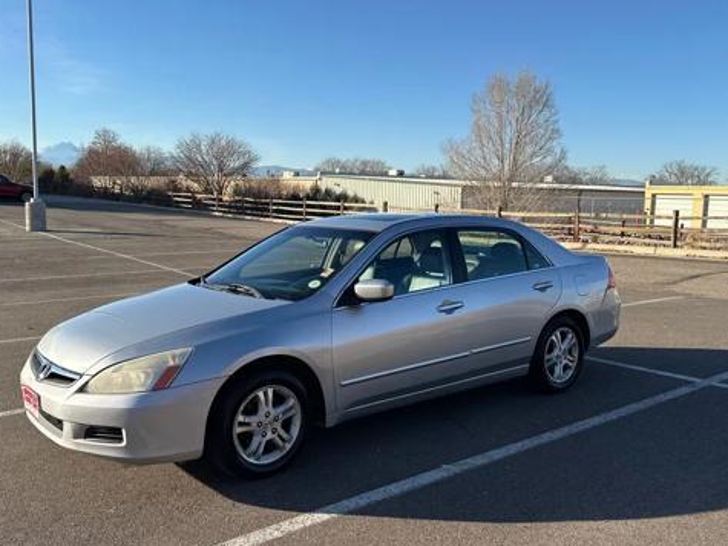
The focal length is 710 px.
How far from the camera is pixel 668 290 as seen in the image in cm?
1308

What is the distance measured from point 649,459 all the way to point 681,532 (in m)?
0.95

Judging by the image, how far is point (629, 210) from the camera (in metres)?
56.0

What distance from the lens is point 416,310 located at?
4.72 metres

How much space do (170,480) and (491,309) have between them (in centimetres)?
253

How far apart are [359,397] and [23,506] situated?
6.53ft

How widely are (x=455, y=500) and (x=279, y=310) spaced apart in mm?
1468

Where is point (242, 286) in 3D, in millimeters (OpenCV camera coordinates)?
(-830, 90, 4814)

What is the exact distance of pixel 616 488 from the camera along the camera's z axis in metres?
4.06

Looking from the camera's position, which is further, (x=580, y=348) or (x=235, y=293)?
(x=580, y=348)

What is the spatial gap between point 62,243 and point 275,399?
697 inches

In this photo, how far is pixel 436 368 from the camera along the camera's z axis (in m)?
4.83

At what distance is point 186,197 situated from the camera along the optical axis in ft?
148

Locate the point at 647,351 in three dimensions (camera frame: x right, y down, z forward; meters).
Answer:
(3.05, 0.85, 7.69)

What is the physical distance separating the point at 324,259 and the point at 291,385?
111 cm

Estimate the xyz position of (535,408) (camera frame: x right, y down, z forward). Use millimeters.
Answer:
(1330, 1053, 5505)

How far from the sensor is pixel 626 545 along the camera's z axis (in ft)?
11.3

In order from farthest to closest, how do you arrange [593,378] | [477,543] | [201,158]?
1. [201,158]
2. [593,378]
3. [477,543]

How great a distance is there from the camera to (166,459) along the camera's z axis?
371 cm

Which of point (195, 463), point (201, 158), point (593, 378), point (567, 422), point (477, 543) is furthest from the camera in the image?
point (201, 158)

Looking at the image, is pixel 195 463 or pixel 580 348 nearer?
pixel 195 463

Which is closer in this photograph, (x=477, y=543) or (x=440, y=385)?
(x=477, y=543)

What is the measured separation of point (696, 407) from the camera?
5.66m
